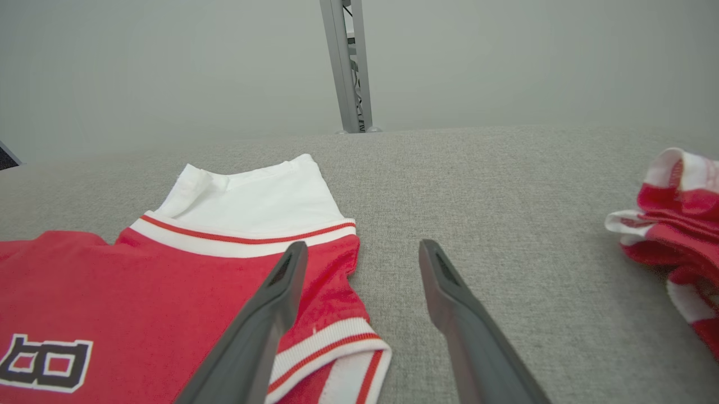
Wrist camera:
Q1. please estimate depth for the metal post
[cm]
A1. Approximately 53.1 cm.

